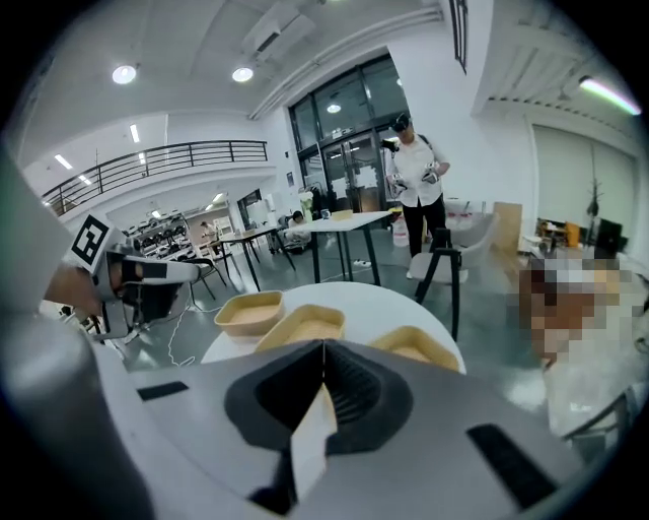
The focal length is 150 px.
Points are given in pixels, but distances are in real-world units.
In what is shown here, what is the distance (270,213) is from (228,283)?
132.72 inches

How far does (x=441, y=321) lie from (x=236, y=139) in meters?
6.38

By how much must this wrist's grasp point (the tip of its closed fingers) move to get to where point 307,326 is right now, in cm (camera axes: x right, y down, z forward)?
(-3.3, 8.5, 20.8)

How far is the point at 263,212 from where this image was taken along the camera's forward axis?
5.36 m

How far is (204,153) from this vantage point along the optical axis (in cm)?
311.9

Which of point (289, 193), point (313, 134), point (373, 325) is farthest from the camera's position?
point (289, 193)

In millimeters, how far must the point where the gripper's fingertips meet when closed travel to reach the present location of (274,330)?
199

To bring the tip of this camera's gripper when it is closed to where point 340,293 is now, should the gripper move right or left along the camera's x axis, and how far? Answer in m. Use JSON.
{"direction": "right", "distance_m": 0.046}

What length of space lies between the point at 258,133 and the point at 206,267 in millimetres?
5050

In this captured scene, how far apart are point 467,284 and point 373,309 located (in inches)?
65.06

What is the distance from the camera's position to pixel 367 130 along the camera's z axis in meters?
2.91

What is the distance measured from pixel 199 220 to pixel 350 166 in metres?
5.67

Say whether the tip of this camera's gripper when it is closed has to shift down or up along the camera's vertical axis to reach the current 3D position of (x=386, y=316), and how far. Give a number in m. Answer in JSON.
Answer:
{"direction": "down", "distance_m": 0.066}

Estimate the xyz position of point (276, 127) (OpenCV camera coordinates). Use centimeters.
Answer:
(-162.7, -439.6, 390.0)

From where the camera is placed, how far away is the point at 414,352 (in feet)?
0.70

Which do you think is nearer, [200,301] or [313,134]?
[200,301]

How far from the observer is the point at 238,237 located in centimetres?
190.4

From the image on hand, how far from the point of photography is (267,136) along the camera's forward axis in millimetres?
4238

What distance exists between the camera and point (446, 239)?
1007 mm

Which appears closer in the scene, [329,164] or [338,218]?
[338,218]

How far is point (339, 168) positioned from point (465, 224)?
3306 millimetres

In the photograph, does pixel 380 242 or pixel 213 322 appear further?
pixel 380 242

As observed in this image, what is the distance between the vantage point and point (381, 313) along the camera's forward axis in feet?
1.08

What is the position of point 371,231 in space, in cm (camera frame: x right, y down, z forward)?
(116.5, -80.9, 380.5)

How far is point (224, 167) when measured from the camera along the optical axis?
341.0cm

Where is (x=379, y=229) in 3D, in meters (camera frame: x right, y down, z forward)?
(1.406, -0.881, 3.859)

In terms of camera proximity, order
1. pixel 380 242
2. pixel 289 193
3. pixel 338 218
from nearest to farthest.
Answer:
pixel 338 218, pixel 380 242, pixel 289 193
